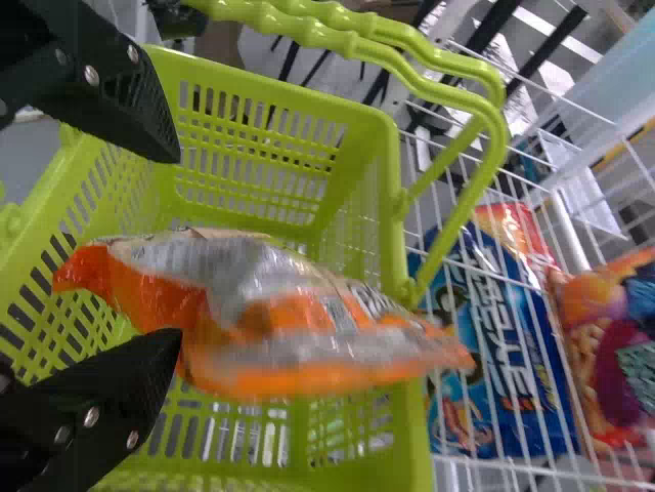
Between pixel (x=634, y=350) and pixel (x=561, y=382), the one more in the foreground is pixel (x=634, y=350).
The photo places pixel (x=625, y=364) at a depth of 30 cm.
The range from the camera to pixel (x=536, y=375) is 39 cm.
In the comparison between pixel (x=72, y=426) and pixel (x=528, y=74), the closer to the camera is pixel (x=72, y=426).
Pixel (x=537, y=323) has a depth from the camera of 40 cm.
Measured in 3D, the distance from pixel (x=537, y=323) to pixel (x=625, y=364) is 11 cm.
